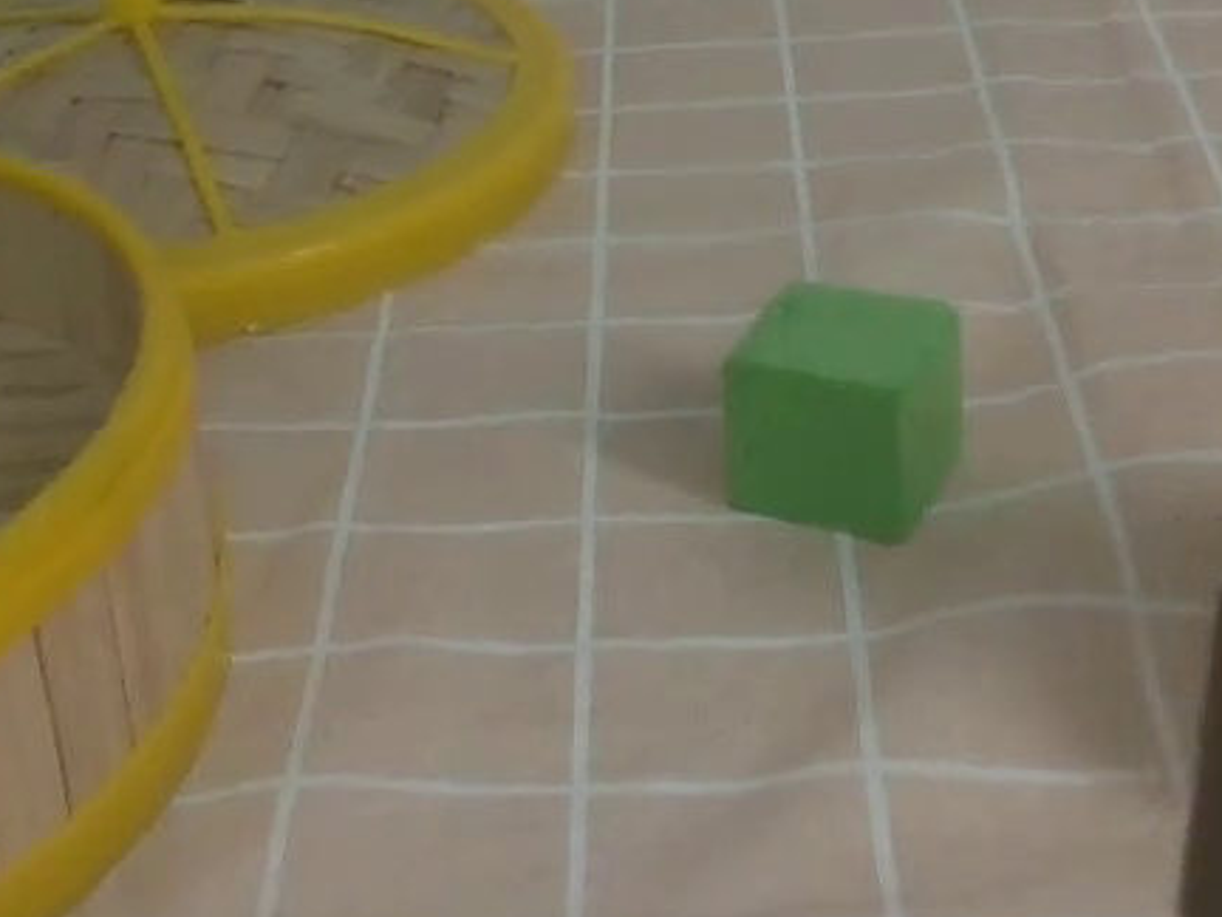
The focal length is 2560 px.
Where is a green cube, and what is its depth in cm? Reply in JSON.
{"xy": [841, 408], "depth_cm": 47.4}
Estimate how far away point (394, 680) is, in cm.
46.1
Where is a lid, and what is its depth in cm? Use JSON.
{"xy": [190, 120], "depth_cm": 62.6}
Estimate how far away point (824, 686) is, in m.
0.445
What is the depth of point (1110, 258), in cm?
56.8
